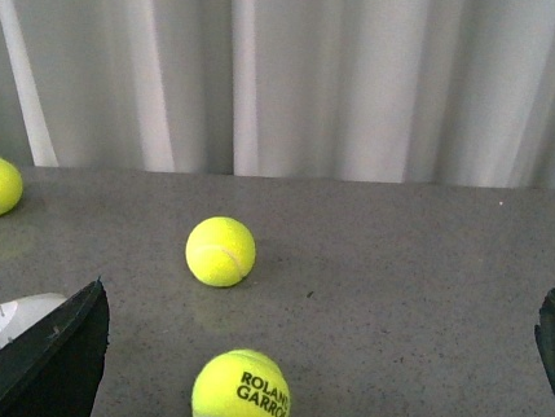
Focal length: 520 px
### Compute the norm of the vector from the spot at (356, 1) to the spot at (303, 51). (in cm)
8.3

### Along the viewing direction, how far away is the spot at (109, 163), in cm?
73.2

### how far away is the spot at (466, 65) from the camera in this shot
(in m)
0.642

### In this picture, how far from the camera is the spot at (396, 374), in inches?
16.7

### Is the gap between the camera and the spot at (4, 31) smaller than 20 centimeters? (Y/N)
N

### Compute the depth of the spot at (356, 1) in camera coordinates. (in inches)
23.1

